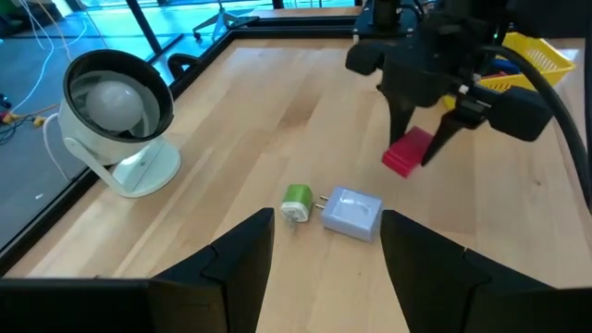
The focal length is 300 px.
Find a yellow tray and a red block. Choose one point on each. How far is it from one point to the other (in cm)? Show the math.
Yellow tray: pixel (553, 65), depth ~ 40.1 cm
Red block: pixel (401, 157), depth ~ 31.7 cm
Gap in the image plane ~ 26.9 cm
Depth gap = 40.1 - 31.7 = 8.4 cm
Distance = sqrt(gap in the image plane**2 + depth gap**2) = sqrt(26.9**2 + 8.4**2) = 28.2 cm
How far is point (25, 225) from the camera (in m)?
0.398
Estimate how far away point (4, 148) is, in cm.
218.5
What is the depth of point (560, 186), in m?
0.328
